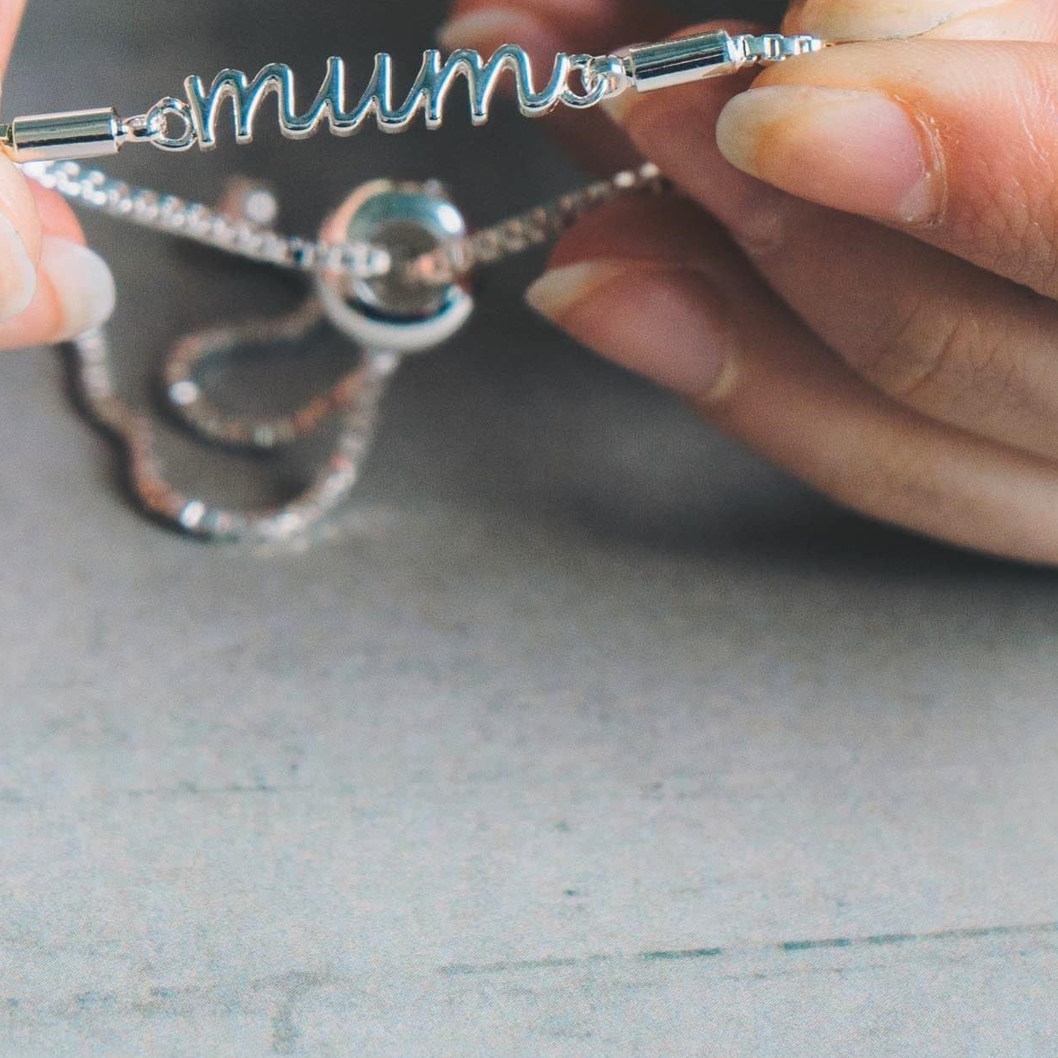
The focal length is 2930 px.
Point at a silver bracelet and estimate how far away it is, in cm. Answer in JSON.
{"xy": [345, 260], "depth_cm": 23.2}
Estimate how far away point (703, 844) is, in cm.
20.6
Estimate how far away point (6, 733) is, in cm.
20.9
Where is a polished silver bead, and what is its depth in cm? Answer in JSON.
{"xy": [403, 286], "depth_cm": 23.3}
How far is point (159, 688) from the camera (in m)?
0.215
